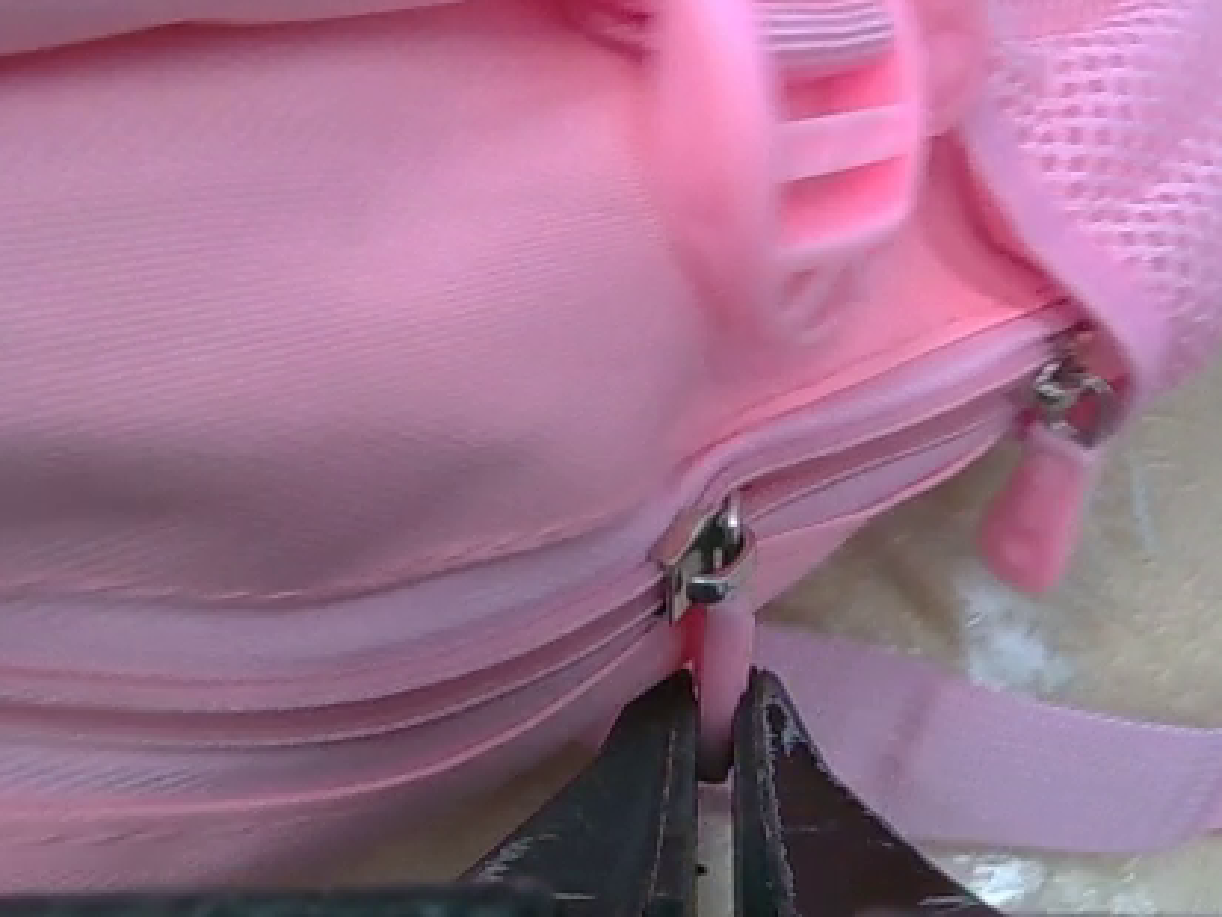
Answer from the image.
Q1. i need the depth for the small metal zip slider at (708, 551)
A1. Roughly 12.8 cm from the viewpoint.

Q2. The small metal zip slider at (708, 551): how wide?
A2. 1.0 cm, roughly.

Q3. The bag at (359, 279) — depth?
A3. Around 10.4 cm.

